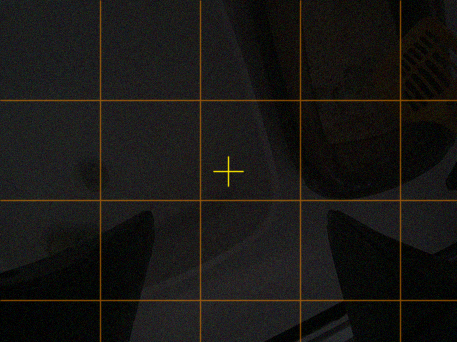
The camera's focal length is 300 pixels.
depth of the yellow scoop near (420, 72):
13.8 in.
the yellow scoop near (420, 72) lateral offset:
Right: 8.5 in.
